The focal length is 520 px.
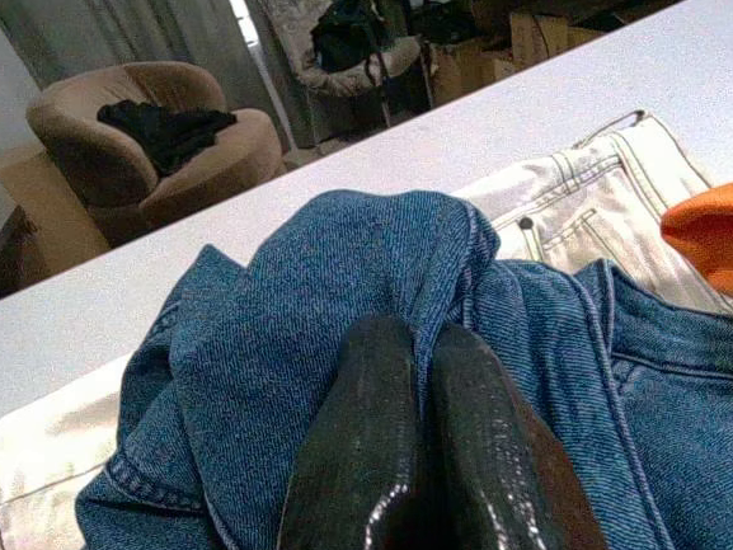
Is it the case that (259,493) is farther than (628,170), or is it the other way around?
(628,170)

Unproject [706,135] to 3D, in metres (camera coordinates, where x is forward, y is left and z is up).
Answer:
(0.397, -0.266, 0.109)

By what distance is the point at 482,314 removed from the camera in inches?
4.53

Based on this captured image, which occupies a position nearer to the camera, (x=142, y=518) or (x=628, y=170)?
(x=142, y=518)

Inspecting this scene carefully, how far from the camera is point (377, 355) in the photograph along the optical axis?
78 mm

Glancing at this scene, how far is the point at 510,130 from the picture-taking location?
493mm

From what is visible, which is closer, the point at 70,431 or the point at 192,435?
the point at 192,435

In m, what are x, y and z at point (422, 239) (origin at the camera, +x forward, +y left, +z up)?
(0.112, -0.012, 0.008)

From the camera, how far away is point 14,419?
26.2cm

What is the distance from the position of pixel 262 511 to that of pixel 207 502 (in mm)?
13

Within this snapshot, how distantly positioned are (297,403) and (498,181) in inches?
9.67

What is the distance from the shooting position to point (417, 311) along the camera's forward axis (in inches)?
3.87

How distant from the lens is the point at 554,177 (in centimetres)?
30.8

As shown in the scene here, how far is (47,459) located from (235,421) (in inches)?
7.69

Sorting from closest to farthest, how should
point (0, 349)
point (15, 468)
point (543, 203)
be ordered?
point (15, 468)
point (543, 203)
point (0, 349)

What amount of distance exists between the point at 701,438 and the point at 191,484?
0.127 metres

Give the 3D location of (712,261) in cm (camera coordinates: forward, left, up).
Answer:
(17.3, -11.8, 0.5)

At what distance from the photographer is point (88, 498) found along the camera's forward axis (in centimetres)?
12.0

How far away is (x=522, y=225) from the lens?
0.999 feet

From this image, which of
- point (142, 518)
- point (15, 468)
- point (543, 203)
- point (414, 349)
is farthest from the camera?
point (543, 203)

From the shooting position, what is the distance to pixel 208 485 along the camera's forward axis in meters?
0.102

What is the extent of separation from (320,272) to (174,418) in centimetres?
4.7

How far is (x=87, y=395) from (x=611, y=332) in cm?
25.4
